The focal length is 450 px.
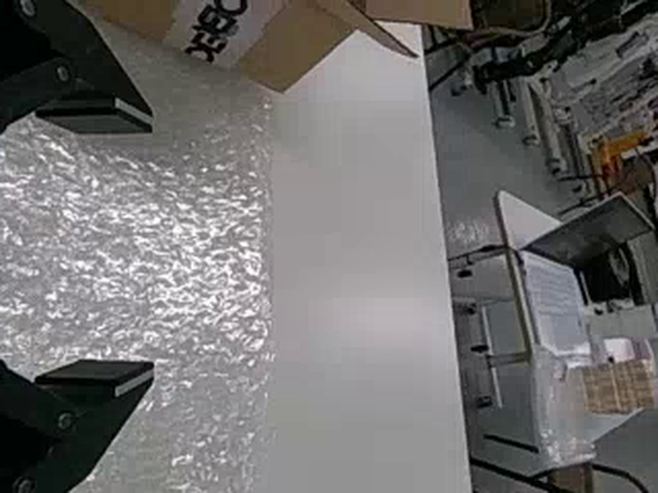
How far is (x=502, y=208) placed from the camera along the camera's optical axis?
3.389 ft

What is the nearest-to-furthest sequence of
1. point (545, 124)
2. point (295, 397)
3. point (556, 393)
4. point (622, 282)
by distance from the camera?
1. point (295, 397)
2. point (556, 393)
3. point (622, 282)
4. point (545, 124)

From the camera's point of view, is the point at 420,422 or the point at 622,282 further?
the point at 622,282

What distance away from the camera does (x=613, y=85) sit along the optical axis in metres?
4.306

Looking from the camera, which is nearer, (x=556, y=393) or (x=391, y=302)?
(x=391, y=302)

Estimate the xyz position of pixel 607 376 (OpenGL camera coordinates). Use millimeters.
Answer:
(632, -296, -980)

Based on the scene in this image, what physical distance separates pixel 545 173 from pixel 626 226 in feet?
10.533

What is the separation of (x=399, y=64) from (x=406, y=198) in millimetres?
209

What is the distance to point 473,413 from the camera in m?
2.064

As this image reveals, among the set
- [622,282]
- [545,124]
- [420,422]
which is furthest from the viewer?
[545,124]

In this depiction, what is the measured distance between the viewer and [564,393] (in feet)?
3.060

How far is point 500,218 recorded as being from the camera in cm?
102.0

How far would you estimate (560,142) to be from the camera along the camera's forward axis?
14.442 feet

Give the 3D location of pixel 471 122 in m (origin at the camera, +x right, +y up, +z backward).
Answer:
(0.984, 0.857, -3.020)

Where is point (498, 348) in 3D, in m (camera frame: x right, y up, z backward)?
(0.917, -0.550, -2.371)

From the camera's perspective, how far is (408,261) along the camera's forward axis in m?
0.477

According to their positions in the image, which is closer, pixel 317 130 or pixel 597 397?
pixel 317 130

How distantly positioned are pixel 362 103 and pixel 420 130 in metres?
0.110

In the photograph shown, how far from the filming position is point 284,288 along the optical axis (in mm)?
351

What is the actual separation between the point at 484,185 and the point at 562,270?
183.2 centimetres

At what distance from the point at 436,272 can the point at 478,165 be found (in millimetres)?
2619

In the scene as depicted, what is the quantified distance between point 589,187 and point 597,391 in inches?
178.53

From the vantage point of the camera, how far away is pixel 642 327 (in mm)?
1200
